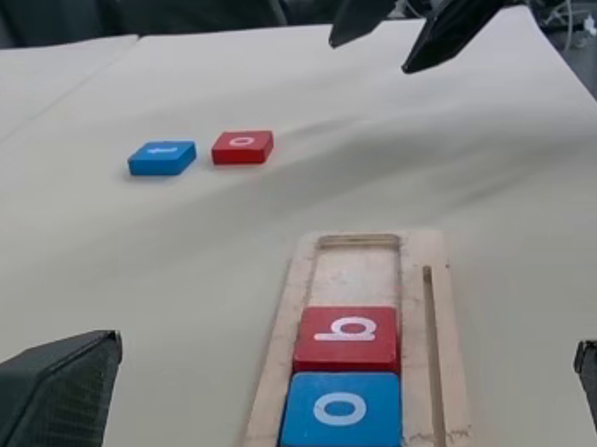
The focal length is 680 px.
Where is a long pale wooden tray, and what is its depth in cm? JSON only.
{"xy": [338, 269], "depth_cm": 25.8}
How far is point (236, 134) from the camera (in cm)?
38.6
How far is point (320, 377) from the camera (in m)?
0.19
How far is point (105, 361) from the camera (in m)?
0.10
